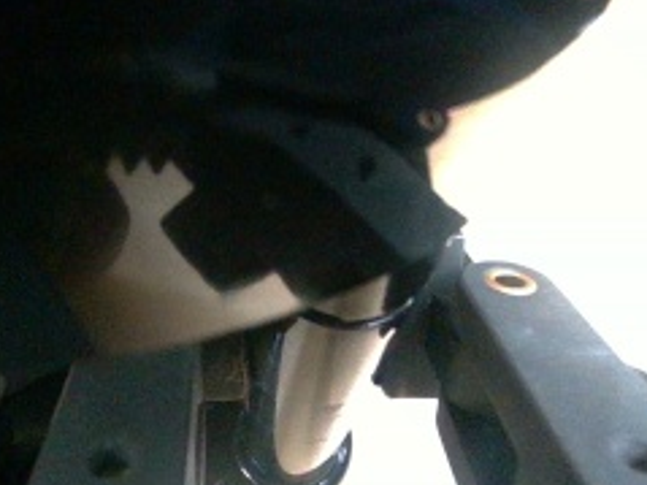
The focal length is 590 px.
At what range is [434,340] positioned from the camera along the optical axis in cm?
9.0

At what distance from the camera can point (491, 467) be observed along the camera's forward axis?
3.00 inches

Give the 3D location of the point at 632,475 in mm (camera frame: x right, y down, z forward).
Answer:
(26, 20, 54)

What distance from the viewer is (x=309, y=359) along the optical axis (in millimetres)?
82

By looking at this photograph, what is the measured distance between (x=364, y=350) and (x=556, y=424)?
0.03m

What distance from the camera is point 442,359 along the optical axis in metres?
0.09

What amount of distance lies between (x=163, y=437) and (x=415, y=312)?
1.73 inches

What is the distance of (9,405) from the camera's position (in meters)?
0.06

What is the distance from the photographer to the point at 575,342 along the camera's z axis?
72mm

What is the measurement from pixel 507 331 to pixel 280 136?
38 millimetres

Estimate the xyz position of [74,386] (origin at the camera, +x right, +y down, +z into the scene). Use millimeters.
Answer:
(-26, 15, 60)

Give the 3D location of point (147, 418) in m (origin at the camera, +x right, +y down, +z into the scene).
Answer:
(-0.018, 0.018, 0.058)

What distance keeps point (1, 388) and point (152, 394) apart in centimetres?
1.7

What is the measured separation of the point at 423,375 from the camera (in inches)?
3.80

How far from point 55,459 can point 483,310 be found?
0.05m

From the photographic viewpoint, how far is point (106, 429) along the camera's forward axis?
0.184 ft

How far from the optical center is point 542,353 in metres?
0.07
